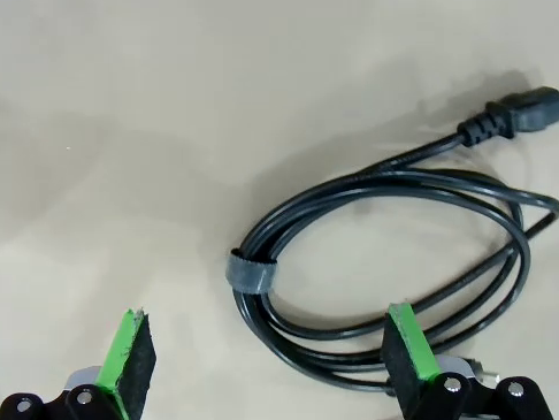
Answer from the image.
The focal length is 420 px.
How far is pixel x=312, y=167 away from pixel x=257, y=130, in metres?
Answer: Approx. 0.029 m
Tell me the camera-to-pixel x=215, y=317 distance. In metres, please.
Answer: Approx. 0.198 m
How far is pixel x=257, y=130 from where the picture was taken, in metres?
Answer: Approx. 0.174 m
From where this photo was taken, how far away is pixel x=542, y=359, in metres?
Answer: Approx. 0.253 m
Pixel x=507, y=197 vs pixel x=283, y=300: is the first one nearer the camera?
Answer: Yes
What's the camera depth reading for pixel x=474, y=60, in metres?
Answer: Approx. 0.178 m
